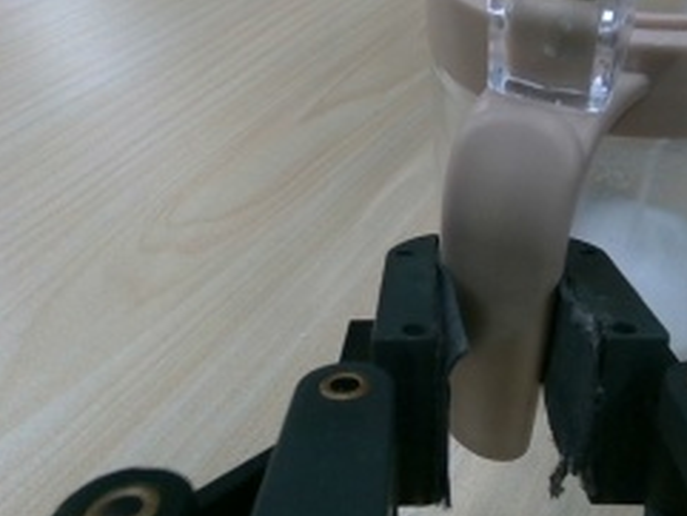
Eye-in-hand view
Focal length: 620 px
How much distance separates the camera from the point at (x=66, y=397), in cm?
The distance from the camera to the point at (x=66, y=397) is 17.0 cm.
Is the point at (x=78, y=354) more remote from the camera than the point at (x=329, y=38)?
no
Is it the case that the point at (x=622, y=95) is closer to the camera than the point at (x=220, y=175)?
yes
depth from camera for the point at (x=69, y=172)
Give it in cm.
The depth of the point at (x=69, y=172) is 24.6 cm.
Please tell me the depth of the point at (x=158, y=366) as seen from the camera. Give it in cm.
Looking through the camera, the point at (x=158, y=366) is about 17.3 cm away.
